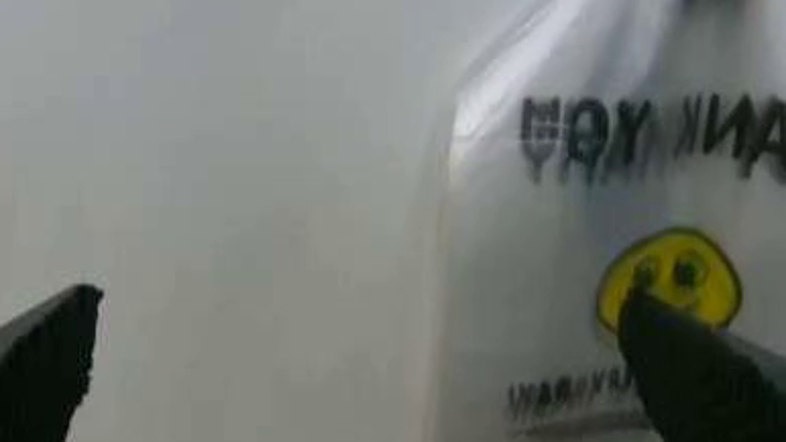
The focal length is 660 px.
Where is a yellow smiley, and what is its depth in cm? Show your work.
Position in the image: (683, 267)
Endpoints: (601, 283), (737, 275)
Apparent span = √((737 − 601)² + (283 − 275)²) = 136 px
Actual span ≈ 9.0 cm
Depth = focal length × actual span ÷ apparent span = 660 × 9.0 ÷ 136 = 43.7 cm
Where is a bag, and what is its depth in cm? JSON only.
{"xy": [675, 135], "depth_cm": 42.7}
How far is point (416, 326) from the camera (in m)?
0.47
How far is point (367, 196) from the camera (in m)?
0.45
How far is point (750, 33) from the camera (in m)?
0.41
